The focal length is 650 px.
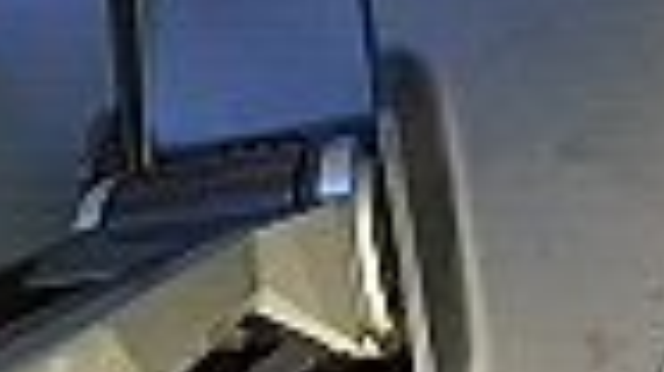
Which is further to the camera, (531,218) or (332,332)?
(531,218)

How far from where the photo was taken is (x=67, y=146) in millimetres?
497

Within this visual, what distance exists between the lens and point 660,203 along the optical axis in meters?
0.38

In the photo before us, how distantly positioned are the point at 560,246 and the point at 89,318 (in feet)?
0.97

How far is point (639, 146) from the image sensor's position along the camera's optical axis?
380 millimetres

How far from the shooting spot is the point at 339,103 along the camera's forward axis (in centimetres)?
45.0

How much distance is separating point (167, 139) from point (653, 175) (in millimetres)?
328

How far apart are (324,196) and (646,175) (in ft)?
0.60

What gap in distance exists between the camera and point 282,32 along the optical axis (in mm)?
465

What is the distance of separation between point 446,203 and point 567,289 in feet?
0.27

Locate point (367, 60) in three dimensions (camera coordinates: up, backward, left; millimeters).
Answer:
(84, -439, -23)

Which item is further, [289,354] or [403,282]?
[403,282]

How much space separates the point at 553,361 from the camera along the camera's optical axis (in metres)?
0.38

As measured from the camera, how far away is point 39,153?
0.51m

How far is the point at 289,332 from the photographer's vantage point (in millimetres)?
288

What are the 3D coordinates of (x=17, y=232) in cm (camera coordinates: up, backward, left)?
(-3.9, -51.7, 26.2)

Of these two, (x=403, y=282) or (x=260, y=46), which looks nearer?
(x=403, y=282)
